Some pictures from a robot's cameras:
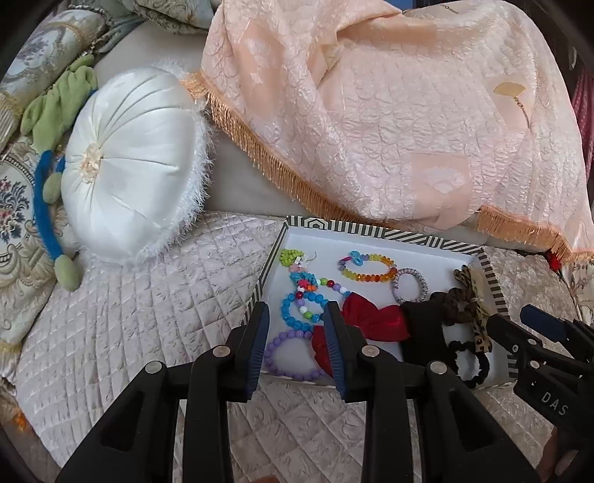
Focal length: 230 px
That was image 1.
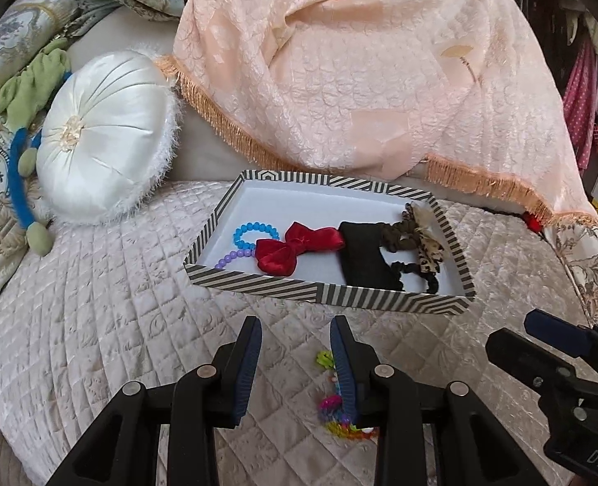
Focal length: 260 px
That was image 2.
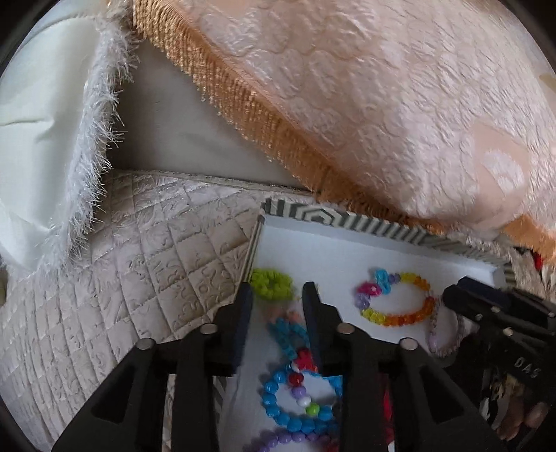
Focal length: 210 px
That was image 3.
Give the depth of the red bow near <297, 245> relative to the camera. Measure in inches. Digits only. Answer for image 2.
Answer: 12
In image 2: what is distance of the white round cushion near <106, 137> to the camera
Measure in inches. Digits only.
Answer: 12
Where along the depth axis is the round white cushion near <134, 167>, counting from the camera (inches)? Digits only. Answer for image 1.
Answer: 10
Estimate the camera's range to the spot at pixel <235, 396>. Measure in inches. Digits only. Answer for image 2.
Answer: 3
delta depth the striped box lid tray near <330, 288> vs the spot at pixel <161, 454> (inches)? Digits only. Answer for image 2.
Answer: 4
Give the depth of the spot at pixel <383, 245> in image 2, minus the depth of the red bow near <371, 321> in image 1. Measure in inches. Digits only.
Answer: 4
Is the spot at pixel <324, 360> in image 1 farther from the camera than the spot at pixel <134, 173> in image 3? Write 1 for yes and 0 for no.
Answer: 0
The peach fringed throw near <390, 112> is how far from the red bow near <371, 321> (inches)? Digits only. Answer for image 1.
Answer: 12
